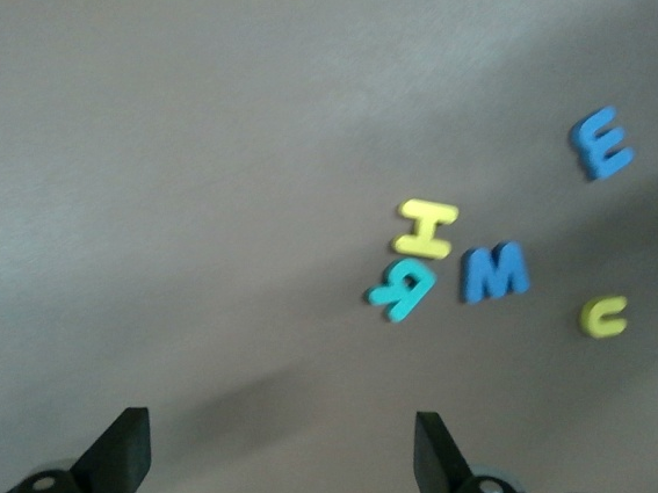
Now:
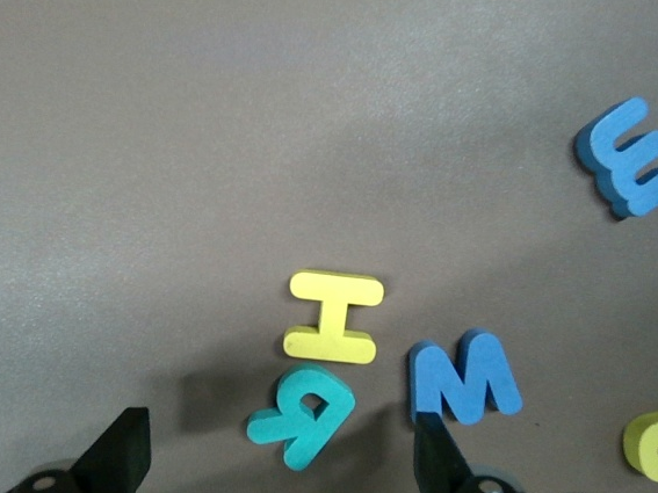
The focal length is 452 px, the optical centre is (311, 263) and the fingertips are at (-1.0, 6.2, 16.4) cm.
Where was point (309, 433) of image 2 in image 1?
[406, 298]
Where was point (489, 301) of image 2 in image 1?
[514, 224]
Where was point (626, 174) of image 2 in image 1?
[598, 153]
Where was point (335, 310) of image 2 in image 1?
[428, 224]
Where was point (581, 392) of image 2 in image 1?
[561, 282]
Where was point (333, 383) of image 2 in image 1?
[422, 269]
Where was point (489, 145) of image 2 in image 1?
[521, 130]
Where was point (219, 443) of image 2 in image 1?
[348, 306]
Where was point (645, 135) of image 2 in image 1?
[612, 129]
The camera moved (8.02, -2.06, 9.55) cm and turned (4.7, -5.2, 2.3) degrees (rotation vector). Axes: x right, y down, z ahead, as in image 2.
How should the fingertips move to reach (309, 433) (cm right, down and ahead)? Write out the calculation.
Same point in image 1: (406, 298)
Lens distortion: small
Corrected for the turn = (406, 298) rotated by (-4.7, 5.2, -2.3) degrees = (453, 332)
Disparity in x = 453 - 309 = 144 px
Pixels from centre = 453 - 311 = 142 px
Depth = (focal length × move right - pixels from centre × move ahead) / disparity = (452 × 8.02 - 142 × 9.55) / 144 = (3625.04 - 1356.1) / 144 = 2268.94 / 144 = 15.8 cm
Right of the camera = (x - centre x) × depth / focal length = (309 - 311) × 15.8 / 452 = -0.1 cm
Down from the camera = (y - centre y) × depth / focal length = (433 - 263) × 15.8 / 452 = 5.9 cm
From the fingertips = (right, down, depth) - fingertips = (-0.1, 5.9, 15.8) - (-1.0, 6.2, 16.4) = (0.9, -0.3, -0.6) cm
Between the fingers? yes
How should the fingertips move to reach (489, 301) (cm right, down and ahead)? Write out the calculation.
Same point in image 1: (514, 224)
Lens distortion: small
Corrected for the turn = (514, 224) rotated by (-4.7, 5.2, -2.3) degrees = (563, 251)
Disparity in x = 563 - 489 = 74 px
Pixels from centre = 563 - 311 = 252 px
Depth = (focal length × move right - pixels from centre × move ahead) / disparity = (452 × 8.02 - 252 × 9.55) / 74 = (3625.04 - 2406.6) / 74 = 1218.44 / 74 = 16.5 cm
Right of the camera = (x - centre x) × depth / focal length = (489 - 311) × 16.5 / 452 = 6.5 cm
Down from the camera = (y - centre y) × depth / focal length = (301 - 263) × 16.5 / 452 = 1.4 cm
From the fingertips = (right, down, depth) - fingertips = (6.5, 1.4, 16.5) - (-1.0, 6.2, 16.4) = (7.5, -4.8, 0.1) cm
Between the fingers? no
